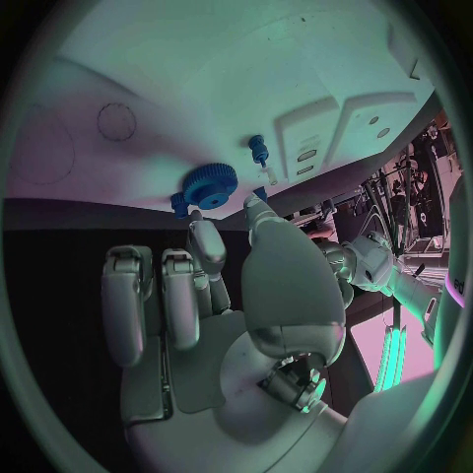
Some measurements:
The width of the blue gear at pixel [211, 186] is 5.6 centimeters.
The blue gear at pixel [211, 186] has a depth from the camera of 12.5 centimeters.
